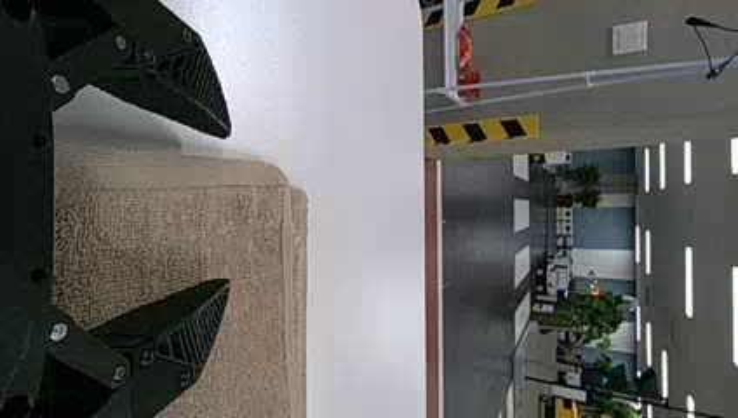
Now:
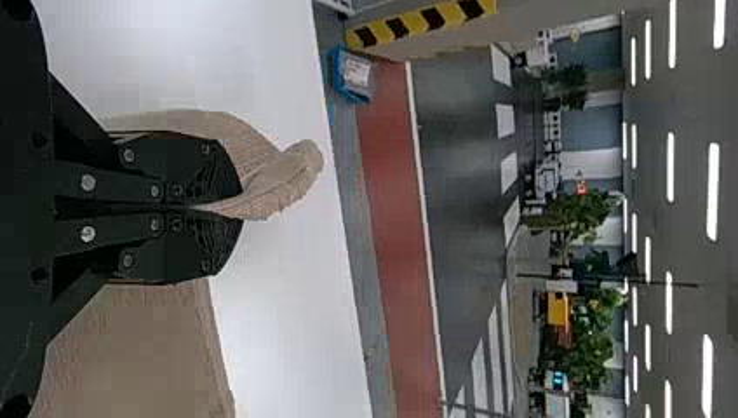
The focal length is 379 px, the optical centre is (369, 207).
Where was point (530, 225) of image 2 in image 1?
[539, 323]
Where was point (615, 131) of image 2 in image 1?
[627, 233]
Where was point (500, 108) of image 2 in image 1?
[517, 203]
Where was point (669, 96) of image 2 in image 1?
[685, 210]
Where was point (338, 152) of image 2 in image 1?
hidden
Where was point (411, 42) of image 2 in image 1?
[450, 148]
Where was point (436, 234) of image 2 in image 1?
[448, 330]
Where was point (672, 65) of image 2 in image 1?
[688, 181]
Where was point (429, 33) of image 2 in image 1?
[469, 145]
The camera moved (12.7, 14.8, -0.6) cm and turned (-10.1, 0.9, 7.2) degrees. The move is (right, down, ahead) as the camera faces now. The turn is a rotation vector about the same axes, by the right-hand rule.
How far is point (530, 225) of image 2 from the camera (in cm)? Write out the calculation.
In image 1: (539, 323)
Lens distortion: small
Without the rotation = (539, 323) rotated by (10.1, -0.9, -7.2) degrees = (535, 232)
Disparity in y = 232 - 225 = 7 px, too small to triangulate
Depth by eye ~ 818.2 cm
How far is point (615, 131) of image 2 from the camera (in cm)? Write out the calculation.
In image 1: (627, 233)
Lens distortion: small
Without the rotation = (627, 233) rotated by (10.1, -0.9, -7.2) degrees = (618, 134)
Disparity in x = 618 - 615 = 3 px, too small to triangulate
Depth by eye ~ 1217.1 cm
